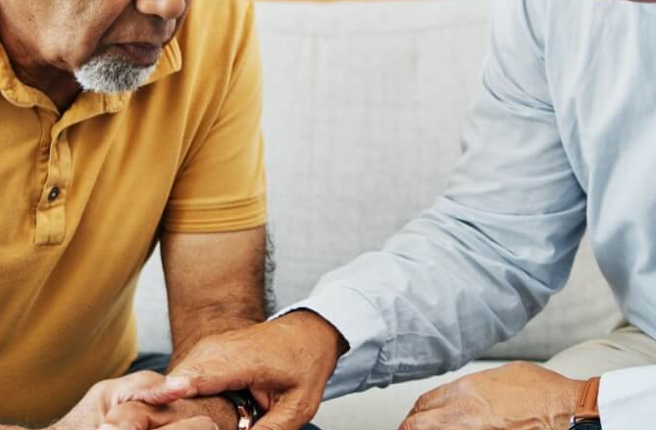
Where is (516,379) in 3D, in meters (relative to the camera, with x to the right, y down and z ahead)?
(0.17, 0.15, 1.39)

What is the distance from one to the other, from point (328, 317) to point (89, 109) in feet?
1.00

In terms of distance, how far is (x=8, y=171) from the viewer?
1444mm

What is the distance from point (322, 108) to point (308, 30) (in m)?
0.12

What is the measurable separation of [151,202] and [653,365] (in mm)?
511

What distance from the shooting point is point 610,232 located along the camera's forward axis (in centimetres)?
151

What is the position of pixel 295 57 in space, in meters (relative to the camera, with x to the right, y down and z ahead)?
(-0.04, -0.21, 2.01)

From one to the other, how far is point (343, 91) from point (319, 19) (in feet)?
0.40

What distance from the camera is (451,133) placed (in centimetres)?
195

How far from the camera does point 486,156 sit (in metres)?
1.59

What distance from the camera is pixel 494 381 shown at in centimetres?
140

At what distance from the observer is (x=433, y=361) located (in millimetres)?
1531

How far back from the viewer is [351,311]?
4.81ft

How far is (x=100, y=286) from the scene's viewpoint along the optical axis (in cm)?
151

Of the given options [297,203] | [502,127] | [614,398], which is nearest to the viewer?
[614,398]

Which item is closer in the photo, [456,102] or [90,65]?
[90,65]

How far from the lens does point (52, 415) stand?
158 centimetres

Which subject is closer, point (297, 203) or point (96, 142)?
point (96, 142)

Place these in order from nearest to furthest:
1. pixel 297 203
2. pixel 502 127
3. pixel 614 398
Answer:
pixel 614 398, pixel 502 127, pixel 297 203

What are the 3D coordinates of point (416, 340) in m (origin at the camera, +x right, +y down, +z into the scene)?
(0.09, 0.12, 1.51)

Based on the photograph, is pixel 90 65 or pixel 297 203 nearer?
pixel 90 65

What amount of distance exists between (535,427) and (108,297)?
0.46m

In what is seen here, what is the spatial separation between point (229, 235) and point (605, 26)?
1.41ft
